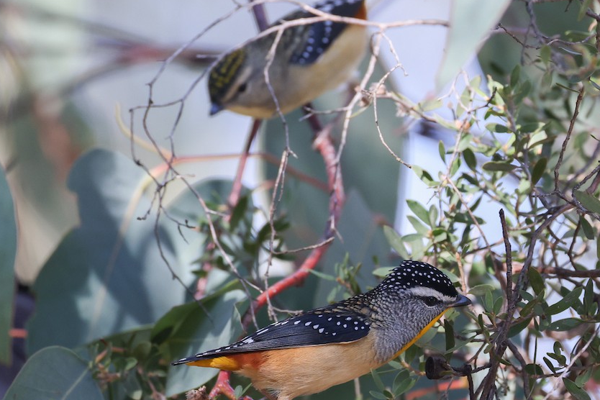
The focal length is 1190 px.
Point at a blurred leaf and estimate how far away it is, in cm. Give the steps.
Pixel: (104, 260)
Edge pixels: (78, 344), (132, 163)
Size in the image = sqrt((132 - 78)^2 + (344 - 163)^2) = 189 px
Real size: about 6.8 cm
Distance from the camera = focal length * real size / size in the image = 1190 * 6.8 / 189 = 42.8 cm
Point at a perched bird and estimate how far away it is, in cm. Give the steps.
Pixel: (337, 337)
Edge pixels: (175, 363), (454, 288)
Size in the image = sqrt((454 - 175)^2 + (363 - 288)^2) = 289 px
Real size: about 8.8 cm
Distance from the camera = focal length * real size / size in the image = 1190 * 8.8 / 289 = 36.2 cm
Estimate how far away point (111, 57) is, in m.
0.60
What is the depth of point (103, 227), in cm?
43.9
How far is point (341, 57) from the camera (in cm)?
48.7
